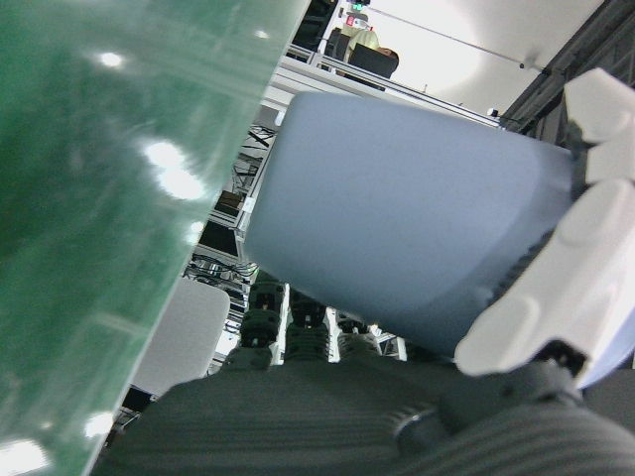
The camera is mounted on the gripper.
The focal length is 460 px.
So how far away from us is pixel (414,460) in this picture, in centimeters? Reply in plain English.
Pixel (414,460) has a depth from the camera of 6.9 cm.

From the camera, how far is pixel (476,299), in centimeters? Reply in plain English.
The z-distance from the camera to pixel (476,299) is 10.0 cm.

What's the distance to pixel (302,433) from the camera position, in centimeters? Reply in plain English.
Pixel (302,433) lies at roughly 7.7 cm from the camera.

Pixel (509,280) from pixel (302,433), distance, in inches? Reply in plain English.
The distance from pixel (509,280) to pixel (302,433) is 1.9 in.

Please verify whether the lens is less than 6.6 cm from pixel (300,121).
Nope.

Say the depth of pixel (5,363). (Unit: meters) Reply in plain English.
The camera is separated from pixel (5,363) by 0.150 m.

